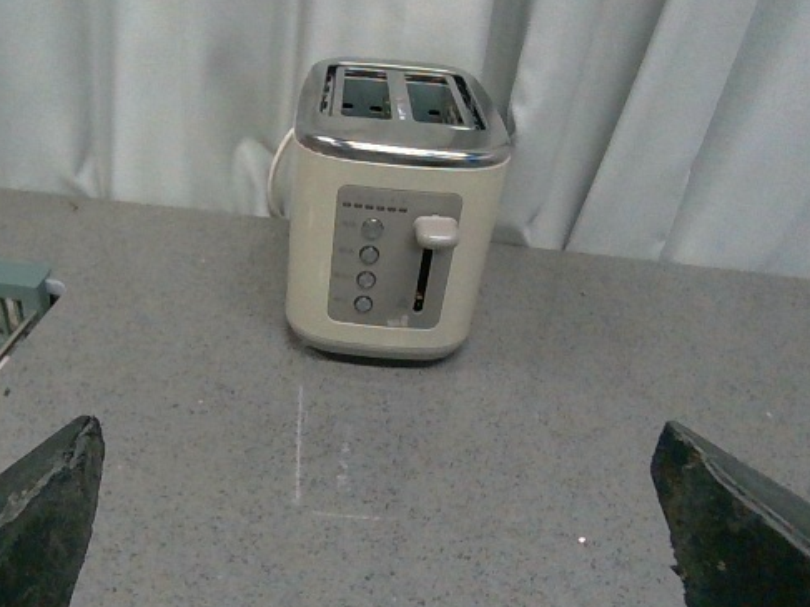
If the hand keeps moving straight where it points, how far until the fingertips are level with the cream toaster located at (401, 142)? Measure in inches. Just the number. 14.1
gripper has to go left to reach the cream toaster? (Y/N) N.
